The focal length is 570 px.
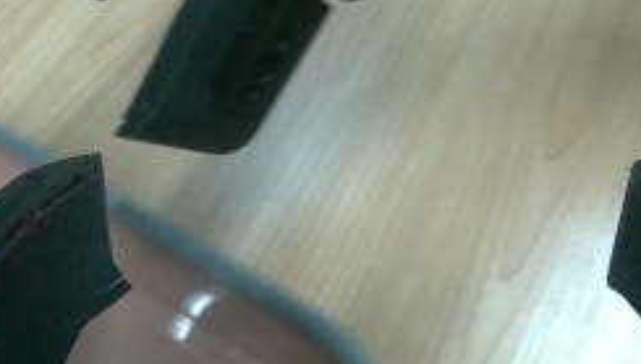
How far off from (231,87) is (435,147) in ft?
0.544

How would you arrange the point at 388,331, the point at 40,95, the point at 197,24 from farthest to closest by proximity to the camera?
the point at 40,95 → the point at 388,331 → the point at 197,24

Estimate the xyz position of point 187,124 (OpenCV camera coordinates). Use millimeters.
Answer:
(-24, -10, 102)

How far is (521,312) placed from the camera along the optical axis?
218 millimetres

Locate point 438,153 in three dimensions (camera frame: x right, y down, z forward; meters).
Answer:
(0.051, -0.013, 0.251)

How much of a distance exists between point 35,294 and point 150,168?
190 millimetres

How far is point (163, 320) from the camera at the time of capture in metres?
0.219

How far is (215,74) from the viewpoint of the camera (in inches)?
3.90

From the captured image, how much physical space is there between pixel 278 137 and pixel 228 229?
0.049m

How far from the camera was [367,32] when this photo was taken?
284 mm

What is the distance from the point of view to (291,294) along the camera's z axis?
0.738 ft

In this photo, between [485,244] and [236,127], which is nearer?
[236,127]

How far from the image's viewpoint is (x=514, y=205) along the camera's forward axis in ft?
0.779

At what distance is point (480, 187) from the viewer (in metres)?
0.242

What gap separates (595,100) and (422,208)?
9.7cm

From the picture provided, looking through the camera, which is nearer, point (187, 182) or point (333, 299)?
point (333, 299)

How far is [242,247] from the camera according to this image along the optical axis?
9.25 inches
